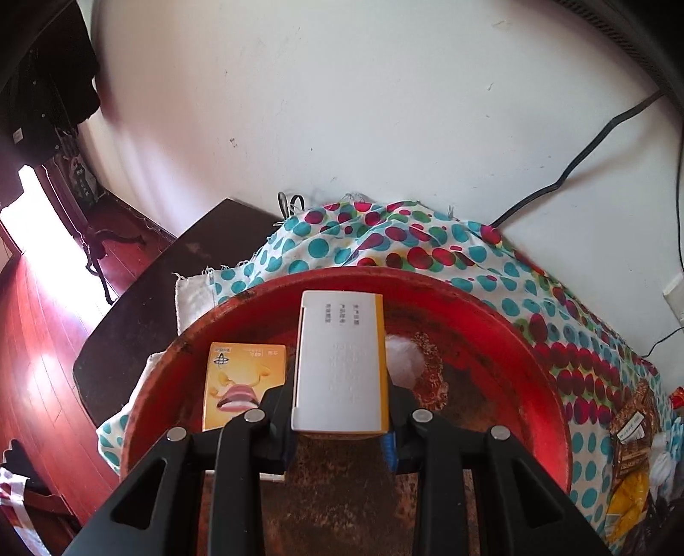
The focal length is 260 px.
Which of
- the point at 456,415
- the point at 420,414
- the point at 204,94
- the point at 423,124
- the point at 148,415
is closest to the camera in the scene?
the point at 420,414

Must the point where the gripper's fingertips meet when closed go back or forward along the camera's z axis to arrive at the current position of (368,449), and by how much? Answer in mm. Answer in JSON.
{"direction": "forward", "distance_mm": 29}

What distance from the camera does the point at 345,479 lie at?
146 millimetres

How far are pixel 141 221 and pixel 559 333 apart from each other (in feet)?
5.20

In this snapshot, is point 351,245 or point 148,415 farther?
point 351,245

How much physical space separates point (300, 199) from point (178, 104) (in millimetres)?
383

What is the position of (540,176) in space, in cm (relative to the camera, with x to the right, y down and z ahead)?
(22.5, -13.1, 20.3)

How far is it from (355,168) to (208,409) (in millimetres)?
332

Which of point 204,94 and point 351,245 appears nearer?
point 351,245

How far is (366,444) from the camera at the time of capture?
161 mm

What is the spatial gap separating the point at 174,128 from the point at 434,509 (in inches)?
28.33

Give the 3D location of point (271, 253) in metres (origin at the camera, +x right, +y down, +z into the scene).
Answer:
(-0.092, -0.058, 0.358)

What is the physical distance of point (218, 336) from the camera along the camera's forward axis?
0.16 metres

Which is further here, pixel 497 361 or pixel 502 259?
pixel 502 259

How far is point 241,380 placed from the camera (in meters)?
0.15

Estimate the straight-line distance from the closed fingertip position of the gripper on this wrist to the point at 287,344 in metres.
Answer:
0.07

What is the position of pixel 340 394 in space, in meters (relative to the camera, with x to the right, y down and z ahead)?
(0.001, 0.033, 0.083)

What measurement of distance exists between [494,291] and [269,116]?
393 mm

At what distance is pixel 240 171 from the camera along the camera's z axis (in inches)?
17.82

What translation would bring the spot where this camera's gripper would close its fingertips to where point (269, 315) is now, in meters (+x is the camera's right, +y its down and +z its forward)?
(-0.049, -0.020, 0.055)

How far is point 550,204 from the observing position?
0.22 meters

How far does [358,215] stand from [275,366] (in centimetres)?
24.4

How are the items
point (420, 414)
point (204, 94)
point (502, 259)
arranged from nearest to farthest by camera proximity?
1. point (420, 414)
2. point (502, 259)
3. point (204, 94)

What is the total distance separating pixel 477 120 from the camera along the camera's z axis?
203 millimetres

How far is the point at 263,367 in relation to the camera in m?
0.15

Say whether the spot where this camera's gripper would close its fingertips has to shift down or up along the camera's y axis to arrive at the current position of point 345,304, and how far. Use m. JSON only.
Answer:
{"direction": "up", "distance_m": 0.031}

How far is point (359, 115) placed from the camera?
0.884ft
